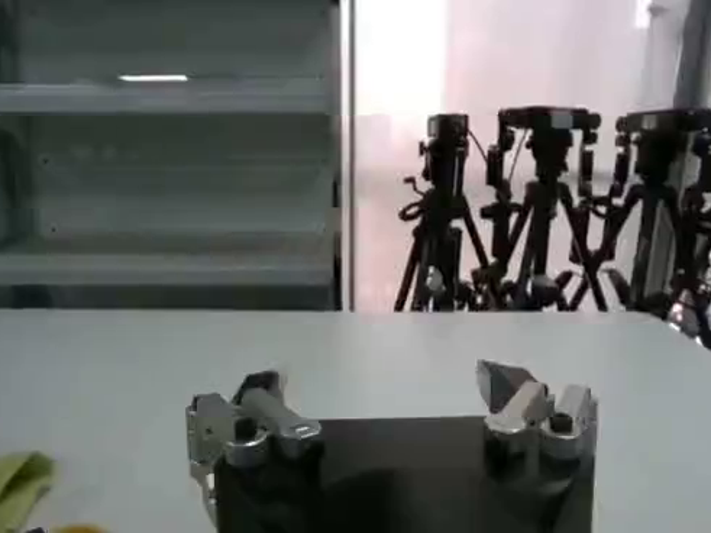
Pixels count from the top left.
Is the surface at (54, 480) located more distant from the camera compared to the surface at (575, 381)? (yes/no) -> no
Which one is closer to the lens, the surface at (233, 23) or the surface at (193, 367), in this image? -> the surface at (193, 367)
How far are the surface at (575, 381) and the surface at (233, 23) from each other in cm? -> 130.1 centimetres
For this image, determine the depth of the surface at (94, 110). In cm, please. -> 101.2 centimetres
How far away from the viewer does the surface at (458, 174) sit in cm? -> 101.2 centimetres
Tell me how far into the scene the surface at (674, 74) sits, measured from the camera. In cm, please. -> 151.0 centimetres
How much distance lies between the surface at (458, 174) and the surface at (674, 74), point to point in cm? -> 104.8 centimetres
